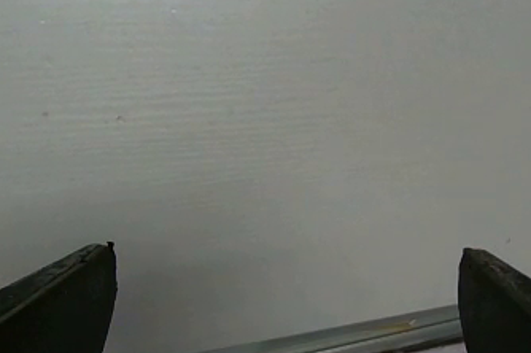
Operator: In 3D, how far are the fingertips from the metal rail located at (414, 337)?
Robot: 25.9 cm
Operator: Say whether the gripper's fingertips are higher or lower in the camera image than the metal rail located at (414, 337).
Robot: higher
